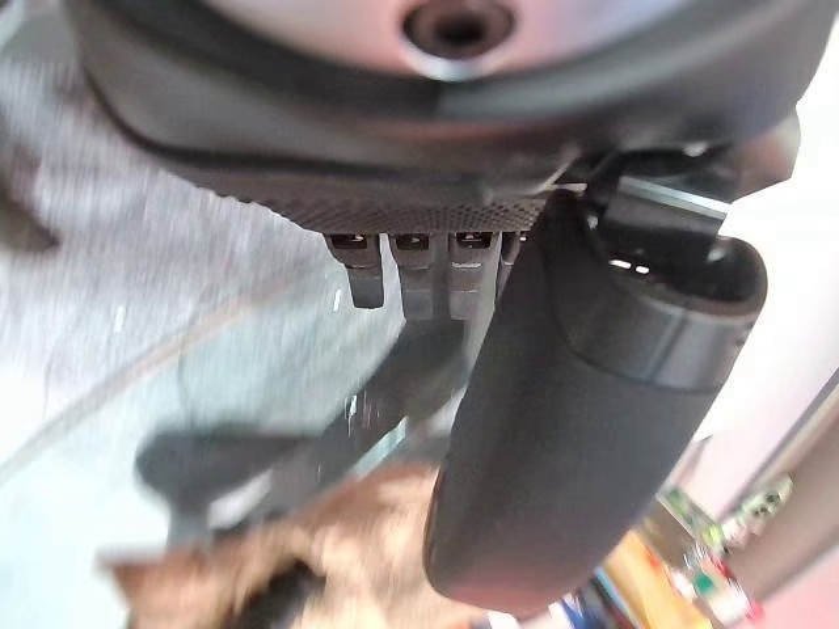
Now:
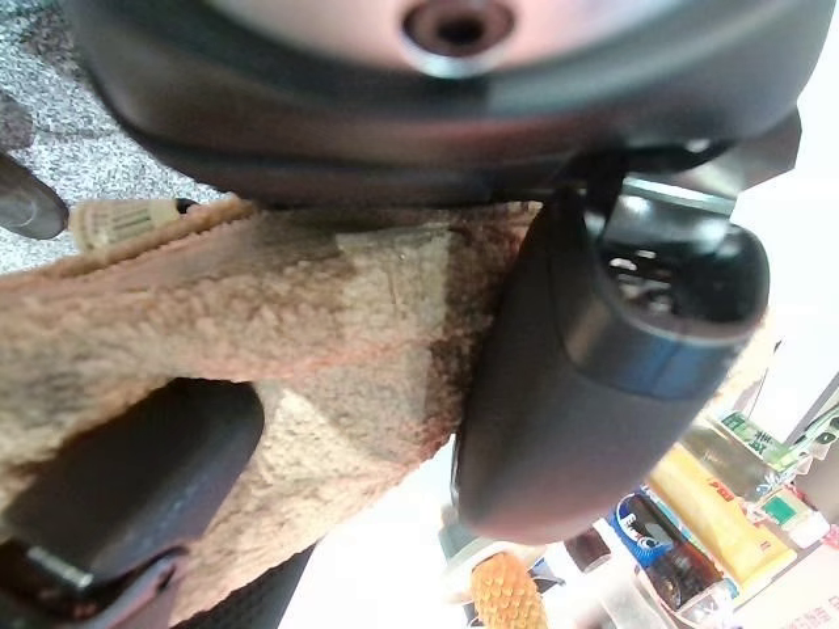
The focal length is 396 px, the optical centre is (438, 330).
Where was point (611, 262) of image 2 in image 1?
on the gripper
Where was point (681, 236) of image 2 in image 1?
moved
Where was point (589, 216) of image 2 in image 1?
on the gripper
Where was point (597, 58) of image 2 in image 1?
on the gripper
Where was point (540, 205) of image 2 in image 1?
on the gripper
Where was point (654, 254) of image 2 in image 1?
on the gripper
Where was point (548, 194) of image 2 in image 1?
on the gripper
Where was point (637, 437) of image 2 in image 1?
on the gripper
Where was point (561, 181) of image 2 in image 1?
on the gripper
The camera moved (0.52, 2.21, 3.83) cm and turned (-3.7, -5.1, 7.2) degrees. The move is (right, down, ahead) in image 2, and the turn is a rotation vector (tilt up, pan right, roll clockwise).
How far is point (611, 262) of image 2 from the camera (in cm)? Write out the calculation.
Same point in image 1: it moves with the camera, so can't triangulate
Estimated depth: about 5.8 cm
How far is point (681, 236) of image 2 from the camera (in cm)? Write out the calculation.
Same point in image 1: it moved, so can't triangulate
Estimated depth: about 6.0 cm
